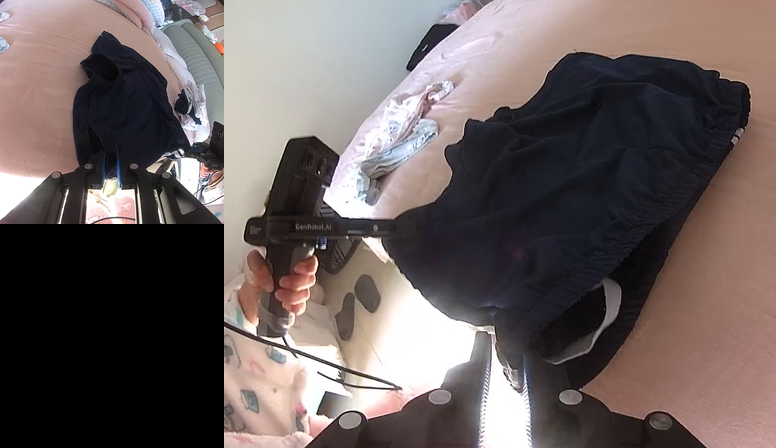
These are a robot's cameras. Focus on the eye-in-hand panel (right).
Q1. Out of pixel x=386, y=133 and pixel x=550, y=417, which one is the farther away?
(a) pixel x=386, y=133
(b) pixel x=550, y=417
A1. a

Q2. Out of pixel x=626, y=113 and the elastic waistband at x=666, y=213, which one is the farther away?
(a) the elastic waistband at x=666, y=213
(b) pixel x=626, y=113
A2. b

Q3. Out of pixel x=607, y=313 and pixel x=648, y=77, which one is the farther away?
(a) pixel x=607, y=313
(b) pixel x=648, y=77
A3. b

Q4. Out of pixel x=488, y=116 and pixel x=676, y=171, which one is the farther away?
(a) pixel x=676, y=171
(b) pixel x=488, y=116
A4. b

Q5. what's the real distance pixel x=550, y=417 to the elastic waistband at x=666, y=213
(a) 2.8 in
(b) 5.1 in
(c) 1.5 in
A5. b

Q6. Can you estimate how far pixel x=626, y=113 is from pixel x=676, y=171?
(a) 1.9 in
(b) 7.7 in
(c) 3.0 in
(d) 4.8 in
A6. c

